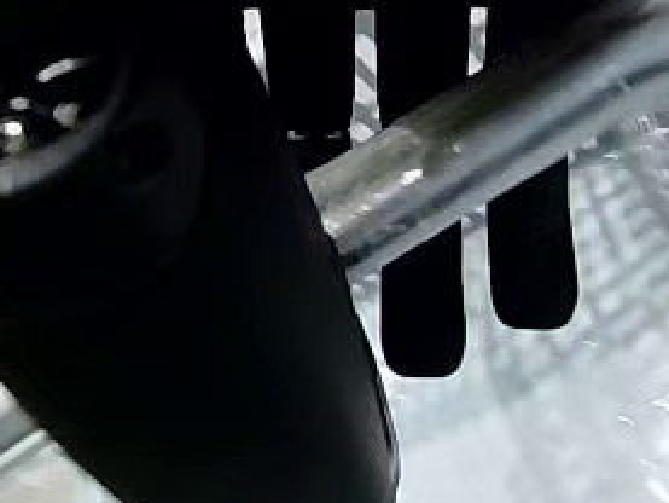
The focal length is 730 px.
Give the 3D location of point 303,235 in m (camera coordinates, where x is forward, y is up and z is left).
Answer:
(0.074, 0.002, 0.003)

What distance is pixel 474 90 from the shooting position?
0.319 ft

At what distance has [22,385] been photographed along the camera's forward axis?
0.071 metres

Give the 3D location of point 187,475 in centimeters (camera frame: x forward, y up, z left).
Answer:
(8.3, -2.5, 1.6)

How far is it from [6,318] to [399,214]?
49mm

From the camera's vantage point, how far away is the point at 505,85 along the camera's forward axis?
0.095m

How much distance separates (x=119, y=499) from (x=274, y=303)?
0.113 ft

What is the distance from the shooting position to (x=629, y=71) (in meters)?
0.089

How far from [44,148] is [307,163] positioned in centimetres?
5.2

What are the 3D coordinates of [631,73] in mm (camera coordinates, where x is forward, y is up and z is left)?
(89, 22, -37)

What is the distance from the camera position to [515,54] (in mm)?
92

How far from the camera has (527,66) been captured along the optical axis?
0.304ft

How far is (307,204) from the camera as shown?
75 millimetres

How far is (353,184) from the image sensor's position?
0.097 meters

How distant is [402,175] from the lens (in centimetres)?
9.7
